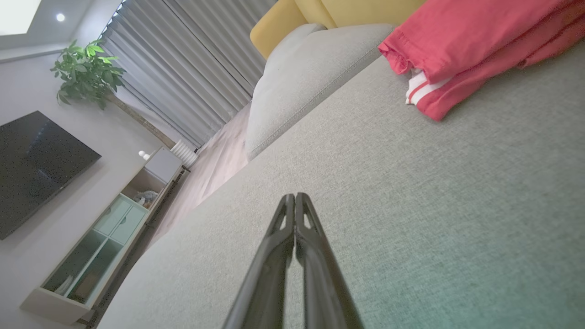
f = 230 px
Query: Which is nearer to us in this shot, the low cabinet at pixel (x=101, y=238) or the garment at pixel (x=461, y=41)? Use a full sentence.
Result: Checking the low cabinet at pixel (x=101, y=238) against the garment at pixel (x=461, y=41), the one with less depth is the garment.
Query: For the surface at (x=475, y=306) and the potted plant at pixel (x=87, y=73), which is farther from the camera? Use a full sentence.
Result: Seen from the camera, of the surface at (x=475, y=306) and the potted plant at pixel (x=87, y=73) the further one is the potted plant at pixel (x=87, y=73).
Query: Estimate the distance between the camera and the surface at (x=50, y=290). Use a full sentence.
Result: From the viewpoint of this photo, the surface at (x=50, y=290) is 58.7 in away.
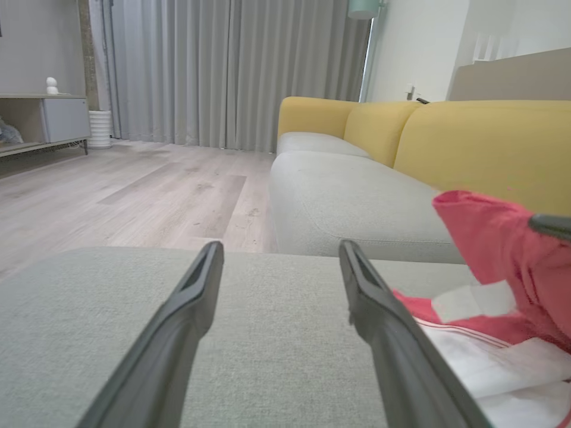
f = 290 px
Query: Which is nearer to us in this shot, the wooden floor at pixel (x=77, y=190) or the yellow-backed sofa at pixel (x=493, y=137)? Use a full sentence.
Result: Checking the wooden floor at pixel (x=77, y=190) against the yellow-backed sofa at pixel (x=493, y=137), the one with less depth is the yellow-backed sofa.
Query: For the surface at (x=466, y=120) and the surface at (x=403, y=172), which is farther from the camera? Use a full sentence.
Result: Seen from the camera, of the surface at (x=466, y=120) and the surface at (x=403, y=172) the further one is the surface at (x=403, y=172).
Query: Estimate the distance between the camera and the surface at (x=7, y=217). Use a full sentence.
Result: From the viewpoint of this photo, the surface at (x=7, y=217) is 48.5 in away.
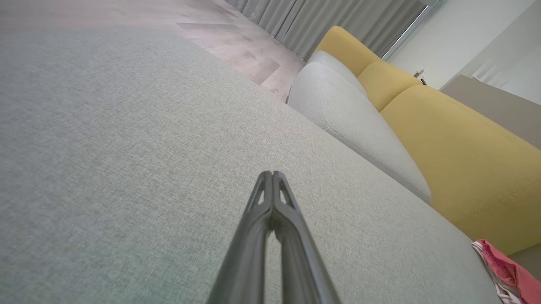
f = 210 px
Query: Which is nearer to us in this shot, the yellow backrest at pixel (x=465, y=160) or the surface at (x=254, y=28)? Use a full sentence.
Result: Checking the yellow backrest at pixel (x=465, y=160) against the surface at (x=254, y=28), the one with less depth is the yellow backrest at pixel (x=465, y=160).
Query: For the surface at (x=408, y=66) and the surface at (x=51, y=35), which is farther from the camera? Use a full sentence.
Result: Seen from the camera, of the surface at (x=408, y=66) and the surface at (x=51, y=35) the further one is the surface at (x=408, y=66).
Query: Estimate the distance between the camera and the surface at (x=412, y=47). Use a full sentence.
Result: From the viewpoint of this photo, the surface at (x=412, y=47) is 94.5 in away.
